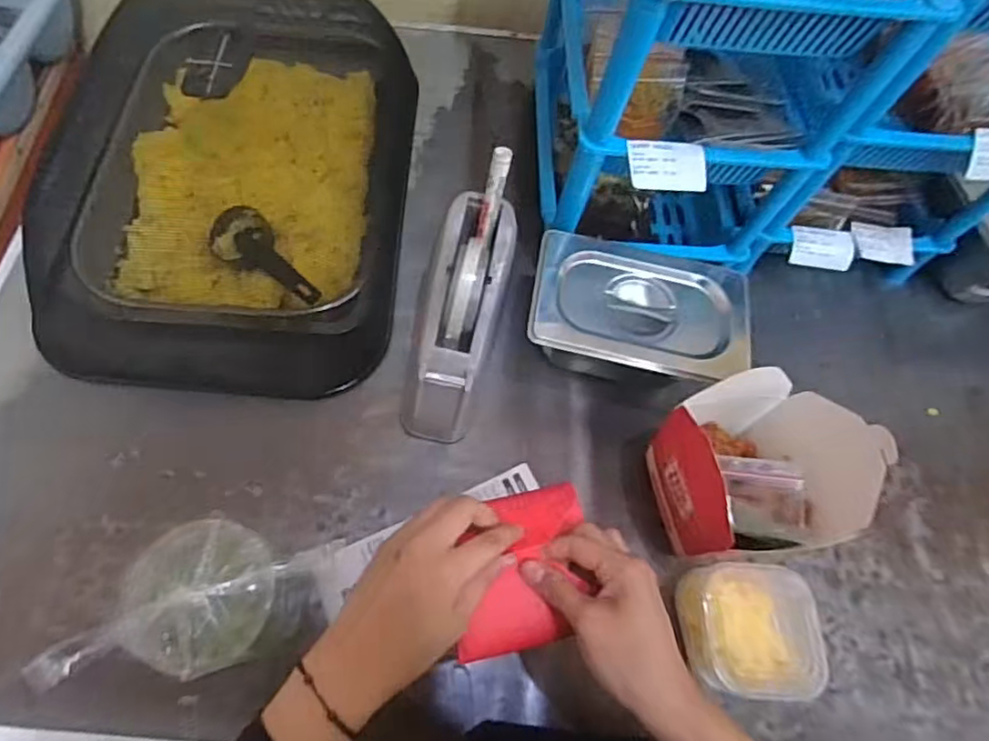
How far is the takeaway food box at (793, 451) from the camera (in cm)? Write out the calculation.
Opposite edges: (646, 461), (897, 461)
Real size ≈ 18.5 cm
Size in the image = 897 - 646 = 251 px
Focal length ≈ 630 px
Distance = focal length × real size / size in the image = 630 × 18.5 / 251 = 46.4 cm
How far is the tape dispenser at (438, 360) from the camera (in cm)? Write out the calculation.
Opposite edges: (479, 195), (413, 437)
Real size ≈ 21.4 cm
Size in the image = √((479 - 413)² + (437 - 195)²) = 251 px
Distance = focal length × real size / size in the image = 630 × 21.4 / 251 = 53.7 cm
